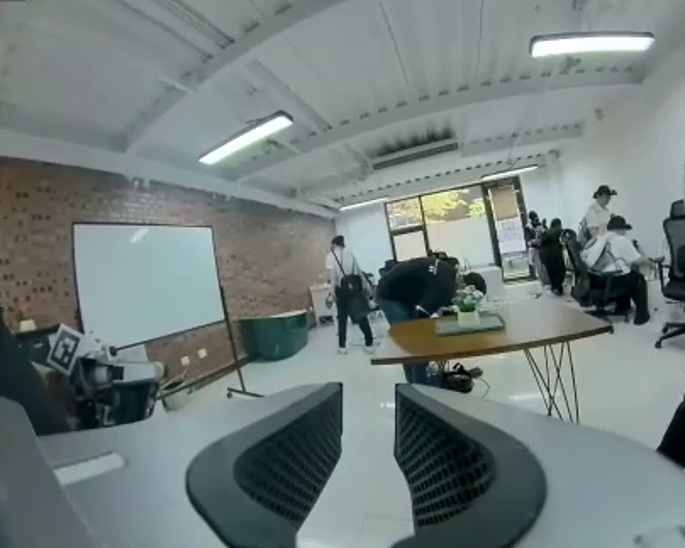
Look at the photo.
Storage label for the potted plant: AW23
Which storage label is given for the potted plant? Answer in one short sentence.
The storage label for the potted plant is AW23.
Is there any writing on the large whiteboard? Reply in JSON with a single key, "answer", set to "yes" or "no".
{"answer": "no"}
I want to know how far the point at (219,121) is from the point seen at (468,306). In feet, please. No need to be exact. Spell it out.
ten feet
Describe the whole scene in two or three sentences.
This is a bright, open room with a white beamed ceiling, a brick wall on the left and a glossy pale floor. A whiteboard on a stand is by the brick wall, and a wooden table with a potted plant on it is near the middle. Several people are around the room, some standing, one bending over by the table and one sitting on an office chair, while dark gripper jaws show in the foreground.
depth check: the point seen at (517,328) vs the point at (219,121), which is farther
the point at (219,121)
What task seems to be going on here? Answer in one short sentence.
It isn't clear what the task is, as the gripper's jaws are open and holding nothing.
